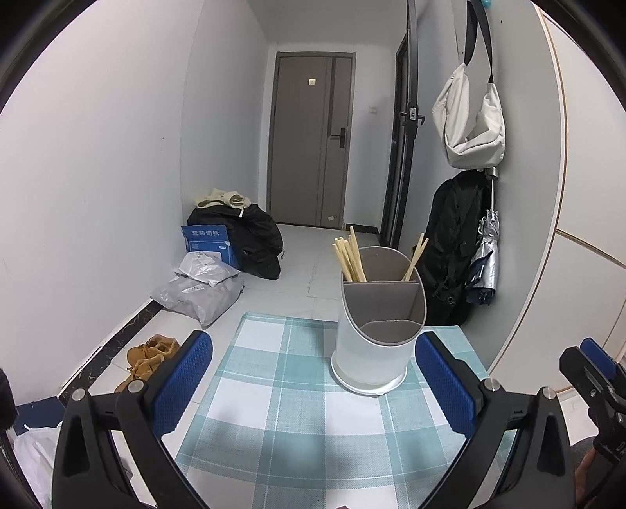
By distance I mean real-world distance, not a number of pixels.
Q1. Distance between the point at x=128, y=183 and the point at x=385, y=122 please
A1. 231.5 cm

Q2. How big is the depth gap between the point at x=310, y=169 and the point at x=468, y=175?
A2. 191.8 cm

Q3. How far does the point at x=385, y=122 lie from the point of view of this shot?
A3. 208.0 cm

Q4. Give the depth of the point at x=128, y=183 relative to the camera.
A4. 75.3 cm

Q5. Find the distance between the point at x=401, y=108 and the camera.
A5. 170.4 cm

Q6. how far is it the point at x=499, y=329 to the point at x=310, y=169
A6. 236.0 cm

